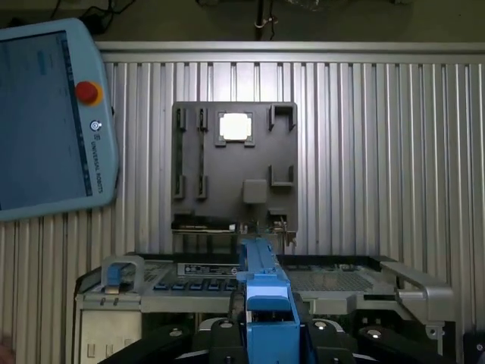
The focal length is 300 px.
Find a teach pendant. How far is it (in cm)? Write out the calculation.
Position in the image: (45, 114)
Edges: (59, 20), (59, 211)
Span in pixels = 211 − 20 = 191 px
Physical span ≈ 29.6 cm
Distance = focal length × physical span / span in pixels = 300 × 29.6 / 191 = 46.5 cm
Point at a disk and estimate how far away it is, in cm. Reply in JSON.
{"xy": [265, 299], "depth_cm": 10.8}
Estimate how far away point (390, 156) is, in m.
0.495
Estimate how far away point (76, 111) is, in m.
0.458
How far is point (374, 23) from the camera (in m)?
1.360
